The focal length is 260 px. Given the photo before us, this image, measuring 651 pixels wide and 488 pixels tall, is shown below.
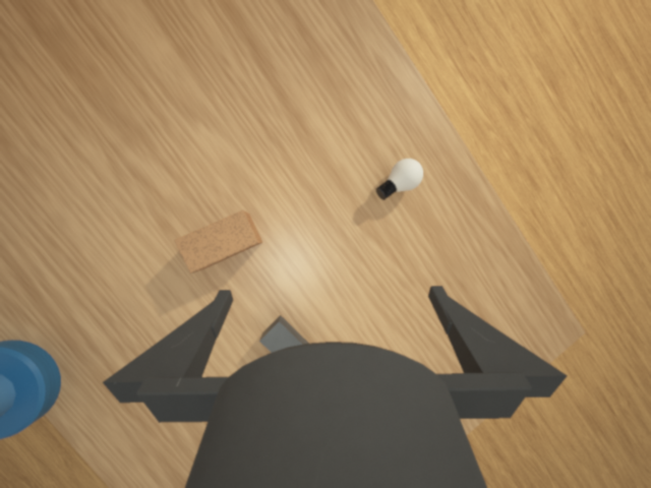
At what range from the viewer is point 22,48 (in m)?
0.258

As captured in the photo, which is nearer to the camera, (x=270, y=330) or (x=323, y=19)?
(x=270, y=330)

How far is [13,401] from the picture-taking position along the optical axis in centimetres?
24.4

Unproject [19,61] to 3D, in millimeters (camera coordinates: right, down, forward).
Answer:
(-306, -183, 258)

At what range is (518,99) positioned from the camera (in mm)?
1117

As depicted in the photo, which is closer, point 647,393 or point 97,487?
point 97,487

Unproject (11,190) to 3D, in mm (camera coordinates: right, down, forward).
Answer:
(-315, -54, 259)

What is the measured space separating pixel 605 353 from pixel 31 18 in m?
1.984

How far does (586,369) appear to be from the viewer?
118.0 cm

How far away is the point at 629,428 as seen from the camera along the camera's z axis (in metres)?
1.213

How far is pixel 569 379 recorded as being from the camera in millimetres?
1170

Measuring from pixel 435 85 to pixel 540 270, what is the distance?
3.377 ft

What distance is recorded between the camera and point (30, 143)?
26.0 centimetres

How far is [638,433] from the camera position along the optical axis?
122.0cm

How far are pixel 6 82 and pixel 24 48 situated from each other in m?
0.039

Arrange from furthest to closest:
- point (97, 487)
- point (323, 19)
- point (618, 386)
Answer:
point (618, 386)
point (97, 487)
point (323, 19)

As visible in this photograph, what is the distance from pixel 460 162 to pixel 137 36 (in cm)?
38.4
